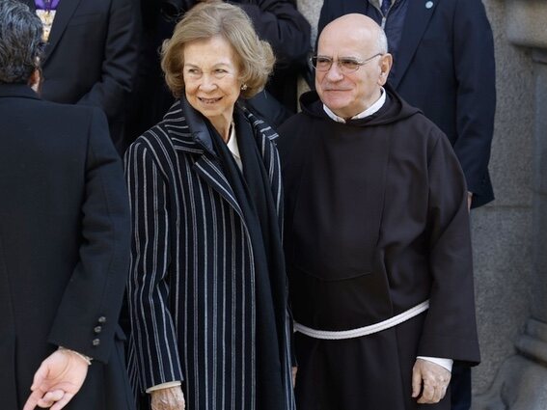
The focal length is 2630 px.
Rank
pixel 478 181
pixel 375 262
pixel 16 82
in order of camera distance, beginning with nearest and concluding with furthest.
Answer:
pixel 16 82, pixel 375 262, pixel 478 181

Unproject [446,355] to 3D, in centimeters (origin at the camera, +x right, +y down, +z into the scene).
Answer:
(55, 48, 843)

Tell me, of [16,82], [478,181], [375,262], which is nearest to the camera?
[16,82]

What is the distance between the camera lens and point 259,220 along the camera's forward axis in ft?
26.4

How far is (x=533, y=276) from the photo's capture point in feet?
39.0

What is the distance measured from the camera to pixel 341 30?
8656mm

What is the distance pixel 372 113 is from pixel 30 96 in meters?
1.93

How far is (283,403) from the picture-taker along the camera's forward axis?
800cm

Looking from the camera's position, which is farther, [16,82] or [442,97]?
[442,97]

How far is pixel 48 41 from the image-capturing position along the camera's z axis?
1048 cm

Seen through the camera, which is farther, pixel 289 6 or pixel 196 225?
pixel 289 6

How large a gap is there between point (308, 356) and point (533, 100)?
3.31 metres

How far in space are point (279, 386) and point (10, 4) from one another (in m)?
1.63

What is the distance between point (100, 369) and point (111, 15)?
11.9ft

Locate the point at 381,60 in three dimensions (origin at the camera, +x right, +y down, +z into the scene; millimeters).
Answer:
(357, -479, 8694)

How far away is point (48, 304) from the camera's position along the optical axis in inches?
272

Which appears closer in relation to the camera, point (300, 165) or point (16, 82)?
point (16, 82)

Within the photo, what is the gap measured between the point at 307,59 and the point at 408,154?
8.07ft

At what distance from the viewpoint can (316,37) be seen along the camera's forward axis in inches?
439

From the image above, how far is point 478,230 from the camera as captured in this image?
1185 centimetres

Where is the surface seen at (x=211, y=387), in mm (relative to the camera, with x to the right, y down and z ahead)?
(-184, 545, 7848)

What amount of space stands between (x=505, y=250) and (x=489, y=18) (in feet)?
3.53

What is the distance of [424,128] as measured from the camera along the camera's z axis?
864 cm
